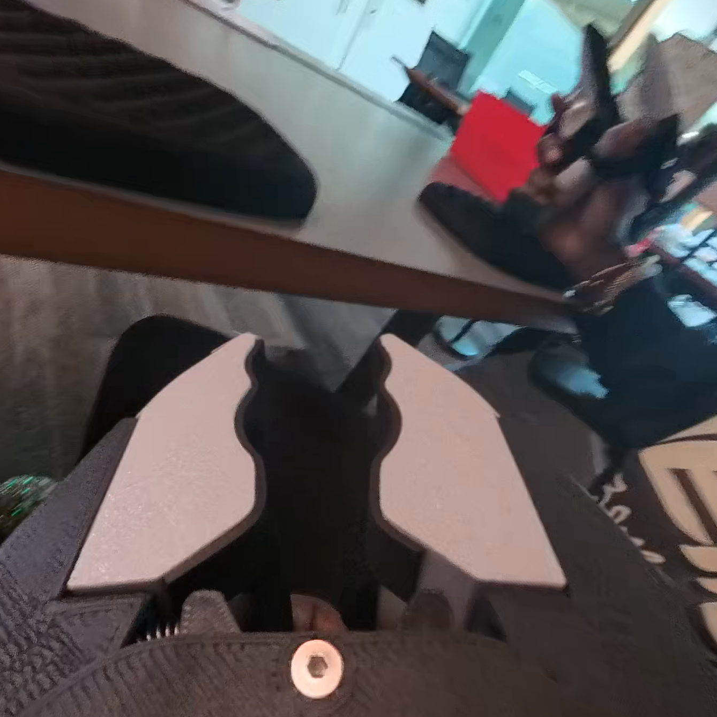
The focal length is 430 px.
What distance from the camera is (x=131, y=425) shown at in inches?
3.38

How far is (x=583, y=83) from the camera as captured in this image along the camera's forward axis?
15.30 inches

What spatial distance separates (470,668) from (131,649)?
40 millimetres

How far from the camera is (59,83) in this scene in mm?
149

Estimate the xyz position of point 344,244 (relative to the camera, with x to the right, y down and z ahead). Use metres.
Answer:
(-0.010, -0.061, 0.236)

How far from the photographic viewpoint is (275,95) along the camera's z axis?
1.368 ft

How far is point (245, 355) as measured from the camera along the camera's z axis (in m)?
0.11

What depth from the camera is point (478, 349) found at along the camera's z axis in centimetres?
219.0

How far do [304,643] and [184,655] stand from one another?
0.01m

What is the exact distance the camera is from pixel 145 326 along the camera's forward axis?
27.1 cm

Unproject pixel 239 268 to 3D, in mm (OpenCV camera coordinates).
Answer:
(-58, -42, 201)

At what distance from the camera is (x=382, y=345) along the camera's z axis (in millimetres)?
119

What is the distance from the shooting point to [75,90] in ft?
0.49

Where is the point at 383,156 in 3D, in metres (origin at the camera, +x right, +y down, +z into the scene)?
(0.021, -0.215, 0.470)
